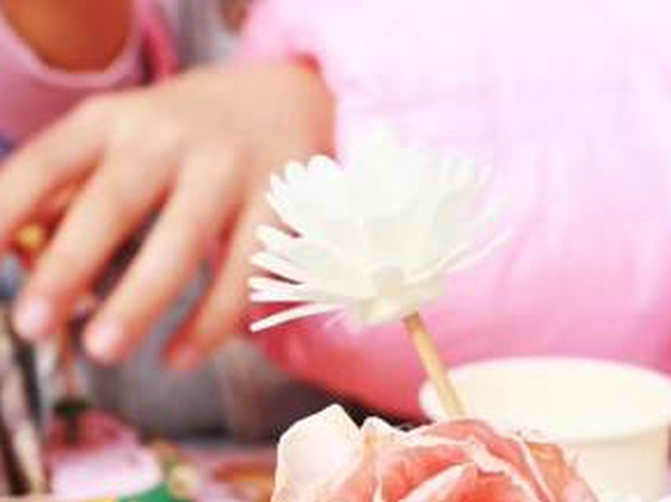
(1) depth from camera for the wooden stick at column 433, row 366
Solution: 18.9 inches
